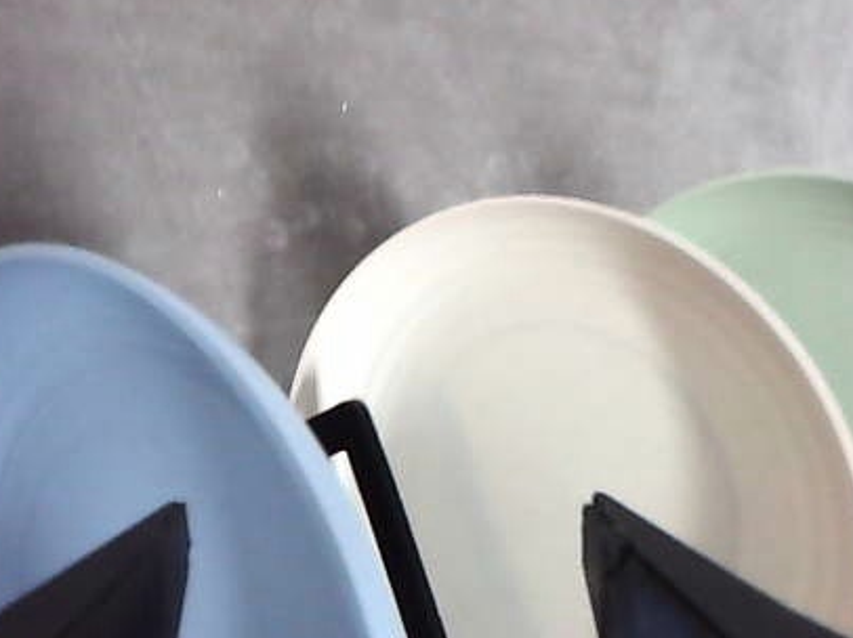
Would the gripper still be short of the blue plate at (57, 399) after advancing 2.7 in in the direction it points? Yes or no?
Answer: yes
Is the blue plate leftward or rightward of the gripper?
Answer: left
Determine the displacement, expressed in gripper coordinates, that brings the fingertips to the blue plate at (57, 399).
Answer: 3.3 in to the left, 1.0 in down, 4.4 in forward
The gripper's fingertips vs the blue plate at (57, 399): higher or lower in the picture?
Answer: lower
